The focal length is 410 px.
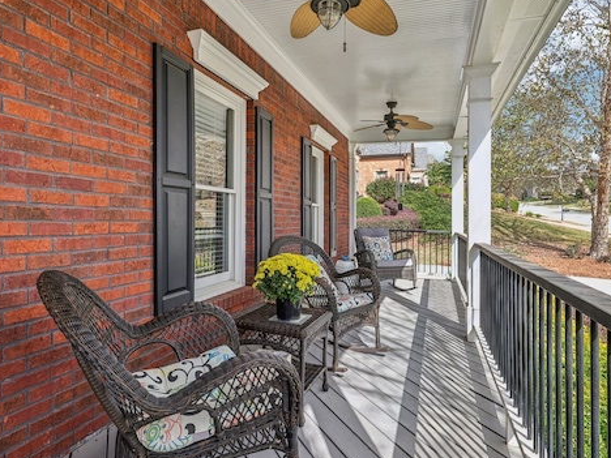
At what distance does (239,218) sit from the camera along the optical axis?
3.57 metres

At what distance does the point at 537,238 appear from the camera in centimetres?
1368

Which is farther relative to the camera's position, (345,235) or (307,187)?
(345,235)

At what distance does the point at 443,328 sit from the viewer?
4061 millimetres

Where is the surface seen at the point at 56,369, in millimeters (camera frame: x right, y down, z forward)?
(-1073, 606, 1737)

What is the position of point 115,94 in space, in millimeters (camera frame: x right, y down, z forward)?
(-961, -680, 2016)

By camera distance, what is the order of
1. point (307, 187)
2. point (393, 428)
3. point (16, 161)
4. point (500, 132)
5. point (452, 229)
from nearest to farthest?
point (16, 161) < point (393, 428) < point (307, 187) < point (452, 229) < point (500, 132)

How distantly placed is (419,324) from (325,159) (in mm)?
3308

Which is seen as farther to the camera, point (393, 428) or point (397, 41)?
point (397, 41)

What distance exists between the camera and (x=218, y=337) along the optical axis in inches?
116

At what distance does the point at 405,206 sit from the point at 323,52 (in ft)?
41.2

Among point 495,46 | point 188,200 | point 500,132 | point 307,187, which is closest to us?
point 188,200

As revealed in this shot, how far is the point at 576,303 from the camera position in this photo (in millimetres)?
1251

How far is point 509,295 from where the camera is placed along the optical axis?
2295 mm

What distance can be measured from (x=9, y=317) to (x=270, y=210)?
2.63 m

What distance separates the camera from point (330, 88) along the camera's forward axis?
5.24 m

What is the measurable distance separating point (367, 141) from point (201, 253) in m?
5.82

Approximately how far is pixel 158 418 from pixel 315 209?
498cm

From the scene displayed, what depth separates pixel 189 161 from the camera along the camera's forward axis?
2.59m

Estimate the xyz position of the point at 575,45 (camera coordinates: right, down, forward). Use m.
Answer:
(6.84, -4.69, 10.39)

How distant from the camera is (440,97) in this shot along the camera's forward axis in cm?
556

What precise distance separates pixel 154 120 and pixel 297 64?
2526 mm

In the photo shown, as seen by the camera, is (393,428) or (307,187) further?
(307,187)
